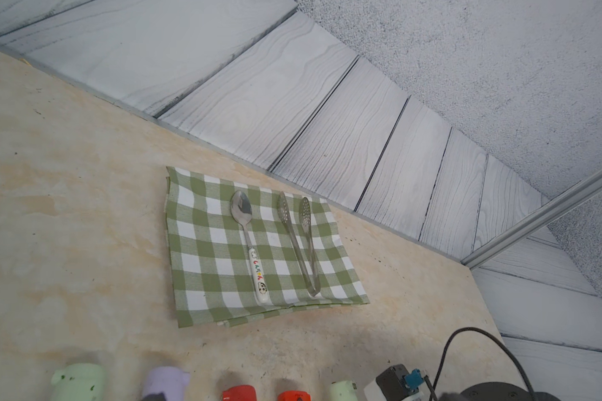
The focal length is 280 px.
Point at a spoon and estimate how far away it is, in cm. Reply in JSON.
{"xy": [241, 206], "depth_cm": 44.8}
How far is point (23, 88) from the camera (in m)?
0.380
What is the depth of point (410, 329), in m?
0.542
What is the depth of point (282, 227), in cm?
48.5
